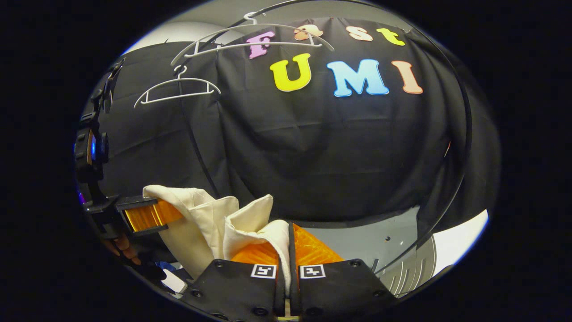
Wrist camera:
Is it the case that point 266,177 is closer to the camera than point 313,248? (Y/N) N
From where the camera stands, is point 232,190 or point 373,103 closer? point 373,103
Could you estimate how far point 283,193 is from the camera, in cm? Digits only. 110.5
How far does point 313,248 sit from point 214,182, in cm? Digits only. 117.8
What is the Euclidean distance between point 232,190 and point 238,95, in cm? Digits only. 89.4
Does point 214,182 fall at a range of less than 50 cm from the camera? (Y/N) N
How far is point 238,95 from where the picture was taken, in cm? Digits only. 94.0
